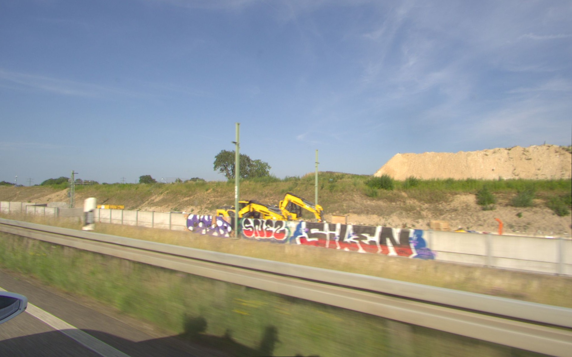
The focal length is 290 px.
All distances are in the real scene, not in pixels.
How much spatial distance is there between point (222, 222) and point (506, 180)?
4934 cm

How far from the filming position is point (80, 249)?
17.9 feet

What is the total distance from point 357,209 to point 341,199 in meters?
3.45

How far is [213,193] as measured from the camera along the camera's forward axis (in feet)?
194

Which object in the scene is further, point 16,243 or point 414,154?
point 414,154

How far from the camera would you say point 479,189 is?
4170 cm

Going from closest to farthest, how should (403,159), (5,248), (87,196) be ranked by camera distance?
(5,248)
(403,159)
(87,196)

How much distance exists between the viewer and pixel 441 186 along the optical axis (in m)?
44.4

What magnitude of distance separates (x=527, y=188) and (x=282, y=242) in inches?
1389

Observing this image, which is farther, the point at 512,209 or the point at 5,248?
the point at 512,209

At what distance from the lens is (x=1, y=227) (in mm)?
6801

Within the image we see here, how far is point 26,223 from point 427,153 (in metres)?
65.3

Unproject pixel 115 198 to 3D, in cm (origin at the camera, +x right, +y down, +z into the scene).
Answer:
(-4261, 353, 7284)

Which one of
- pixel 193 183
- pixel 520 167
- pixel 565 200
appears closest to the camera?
pixel 565 200

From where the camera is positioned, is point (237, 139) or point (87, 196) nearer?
point (237, 139)

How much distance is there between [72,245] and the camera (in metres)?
5.15

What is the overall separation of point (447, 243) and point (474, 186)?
33621 mm

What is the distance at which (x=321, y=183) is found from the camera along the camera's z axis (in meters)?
49.0

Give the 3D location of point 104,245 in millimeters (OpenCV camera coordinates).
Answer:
(-2954, 965, 4741)

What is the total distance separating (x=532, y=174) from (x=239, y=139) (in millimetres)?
51557

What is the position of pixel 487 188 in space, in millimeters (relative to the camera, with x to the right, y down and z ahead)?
(27306, 562, 39641)

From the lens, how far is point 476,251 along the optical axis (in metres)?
13.9

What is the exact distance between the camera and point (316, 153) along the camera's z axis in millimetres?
33063
